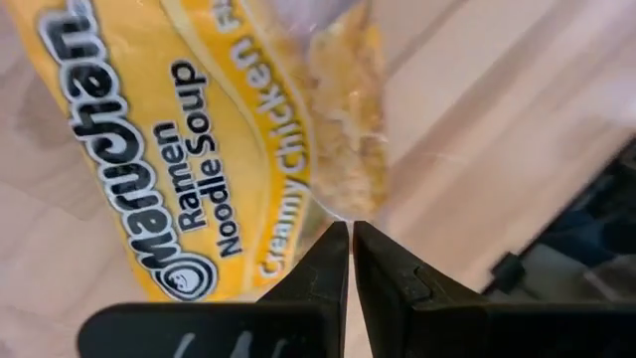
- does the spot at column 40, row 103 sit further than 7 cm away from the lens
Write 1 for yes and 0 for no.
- 1
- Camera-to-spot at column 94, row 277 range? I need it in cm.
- 13.3 cm
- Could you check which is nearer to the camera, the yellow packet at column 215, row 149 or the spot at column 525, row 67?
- the yellow packet at column 215, row 149
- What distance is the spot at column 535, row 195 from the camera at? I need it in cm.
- 25.9 cm
